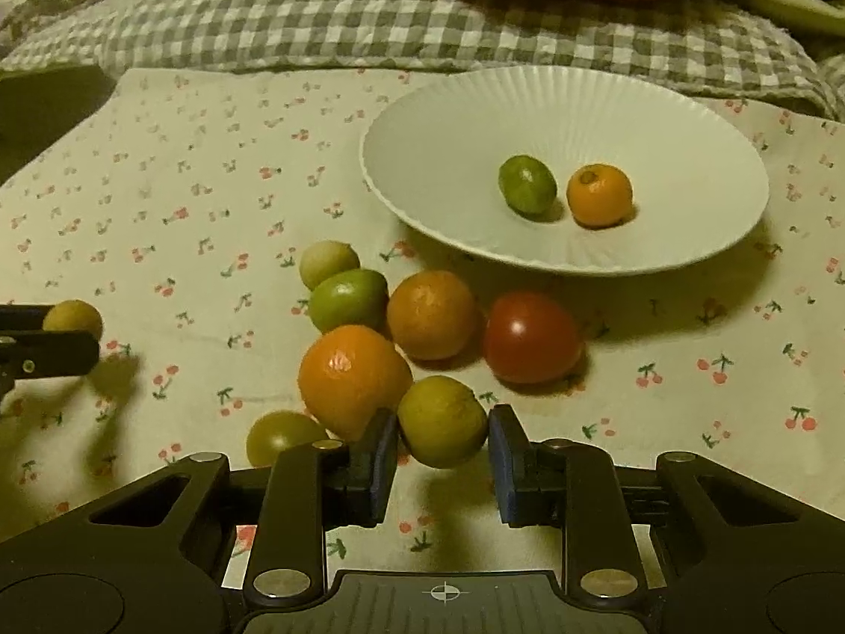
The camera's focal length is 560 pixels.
depth of the white plate (millimeters): 318
depth of the red tomato (millimeters): 201
depth of the yellow-green round fruit located at (x=443, y=422) (millimeters): 131
depth of the green fruit located at (x=527, y=185) (millimeters): 272
depth of the pale fruit located at (x=329, y=263) (millimeters): 244
depth of the small orange fruit located at (x=600, y=196) (millimeters): 262
the red tomato aperture needed (millimeters): 39
